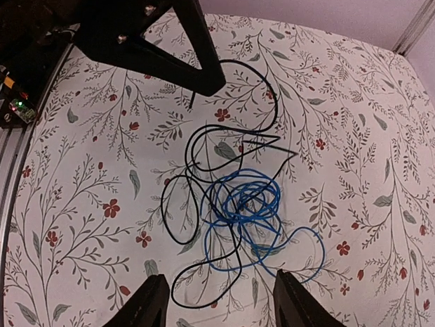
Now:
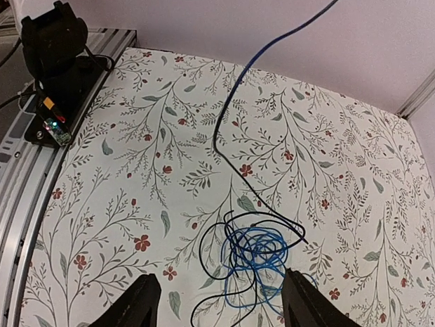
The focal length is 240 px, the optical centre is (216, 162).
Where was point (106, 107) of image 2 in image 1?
[70, 77]
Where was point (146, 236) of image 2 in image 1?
[115, 200]
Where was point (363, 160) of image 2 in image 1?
[360, 95]
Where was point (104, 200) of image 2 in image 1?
[70, 168]
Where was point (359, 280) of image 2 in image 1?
[371, 230]
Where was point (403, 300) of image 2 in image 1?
[424, 251]
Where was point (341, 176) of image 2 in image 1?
[336, 113]
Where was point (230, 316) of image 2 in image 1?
[218, 284]
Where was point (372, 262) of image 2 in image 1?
[385, 208]
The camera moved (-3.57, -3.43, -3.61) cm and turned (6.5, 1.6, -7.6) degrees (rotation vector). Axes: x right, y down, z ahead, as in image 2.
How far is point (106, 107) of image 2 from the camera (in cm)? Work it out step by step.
Same point in image 1: (70, 77)
Lens distortion: too large to triangulate
Estimated depth ≈ 33.5 cm
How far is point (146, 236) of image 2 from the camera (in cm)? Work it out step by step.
Same point in image 1: (115, 200)
Lens distortion: too large to triangulate
Estimated depth ≈ 25.5 cm
